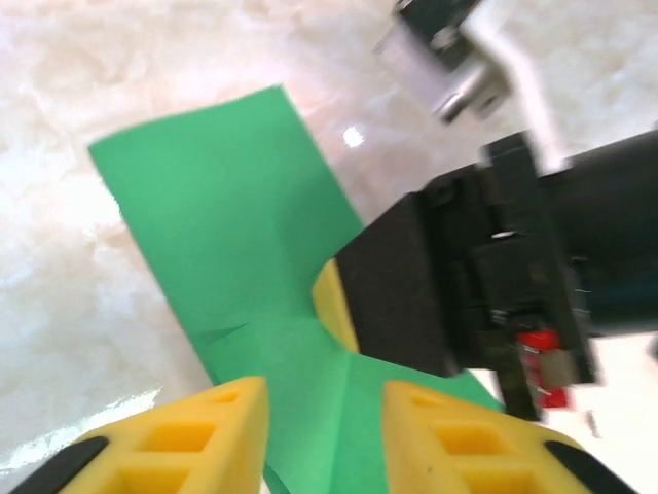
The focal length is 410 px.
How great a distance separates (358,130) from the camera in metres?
0.21

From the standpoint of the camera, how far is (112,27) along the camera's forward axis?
18.8 cm

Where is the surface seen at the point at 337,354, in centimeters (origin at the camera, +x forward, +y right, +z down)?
(17.9, 0.7, 4.6)

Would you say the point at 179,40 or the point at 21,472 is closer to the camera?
the point at 21,472

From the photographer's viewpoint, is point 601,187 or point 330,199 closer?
point 601,187

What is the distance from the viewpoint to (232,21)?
20.8cm

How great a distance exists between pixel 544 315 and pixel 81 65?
207mm

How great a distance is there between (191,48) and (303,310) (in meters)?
0.14

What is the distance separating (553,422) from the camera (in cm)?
20.0

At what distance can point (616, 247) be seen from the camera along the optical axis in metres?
0.10

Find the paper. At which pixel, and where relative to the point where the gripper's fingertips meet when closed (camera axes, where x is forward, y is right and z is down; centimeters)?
(226,225), offset (8.6, -4.3, -4.5)

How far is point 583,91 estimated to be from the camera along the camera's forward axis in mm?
273

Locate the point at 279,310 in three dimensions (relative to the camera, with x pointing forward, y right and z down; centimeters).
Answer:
(17.7, -1.9, 2.6)

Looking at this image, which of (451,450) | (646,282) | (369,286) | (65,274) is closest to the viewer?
(451,450)

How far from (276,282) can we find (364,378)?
0.189 feet

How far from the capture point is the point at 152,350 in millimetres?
159

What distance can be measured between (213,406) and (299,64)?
0.19 metres

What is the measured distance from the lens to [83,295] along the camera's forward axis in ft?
0.52
